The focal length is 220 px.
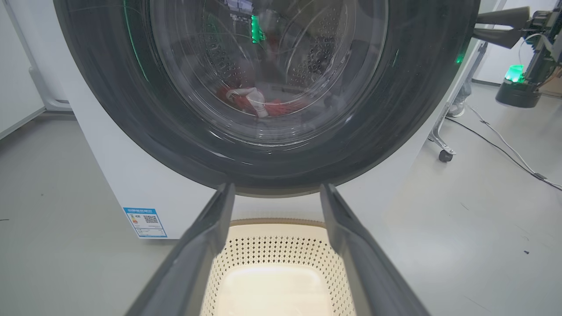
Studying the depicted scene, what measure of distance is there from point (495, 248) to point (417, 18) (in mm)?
735

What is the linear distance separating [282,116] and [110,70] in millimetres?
249

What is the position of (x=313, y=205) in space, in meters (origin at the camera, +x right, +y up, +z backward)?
(0.067, -0.072, -0.444)

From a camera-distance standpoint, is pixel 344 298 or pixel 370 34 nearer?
pixel 370 34

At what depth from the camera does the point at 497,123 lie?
56.56 inches

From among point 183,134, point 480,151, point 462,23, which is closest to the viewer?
point 462,23

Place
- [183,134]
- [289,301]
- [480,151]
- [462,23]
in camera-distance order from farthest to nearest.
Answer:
[480,151] → [289,301] → [183,134] → [462,23]

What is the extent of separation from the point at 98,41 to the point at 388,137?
37.4 cm

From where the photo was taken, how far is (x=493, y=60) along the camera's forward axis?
7.054 ft

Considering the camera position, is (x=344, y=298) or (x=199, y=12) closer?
(x=199, y=12)

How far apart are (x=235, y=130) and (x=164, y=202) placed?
0.681ft

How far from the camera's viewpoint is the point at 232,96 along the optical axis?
14.95 inches

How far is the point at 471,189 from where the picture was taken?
824 millimetres

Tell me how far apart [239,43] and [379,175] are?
0.338 m

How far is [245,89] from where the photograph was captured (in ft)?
1.238

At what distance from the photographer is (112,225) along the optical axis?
529mm

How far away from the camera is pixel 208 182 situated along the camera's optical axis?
0.334 meters

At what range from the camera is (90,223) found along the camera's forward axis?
526 mm

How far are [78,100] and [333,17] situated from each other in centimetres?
37.5

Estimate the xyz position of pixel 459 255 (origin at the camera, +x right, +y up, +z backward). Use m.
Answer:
(0.498, -0.235, -0.576)

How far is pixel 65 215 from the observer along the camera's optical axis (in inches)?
21.08

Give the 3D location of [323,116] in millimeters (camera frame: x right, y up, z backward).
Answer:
(68, 88, -338)

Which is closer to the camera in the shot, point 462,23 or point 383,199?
point 462,23
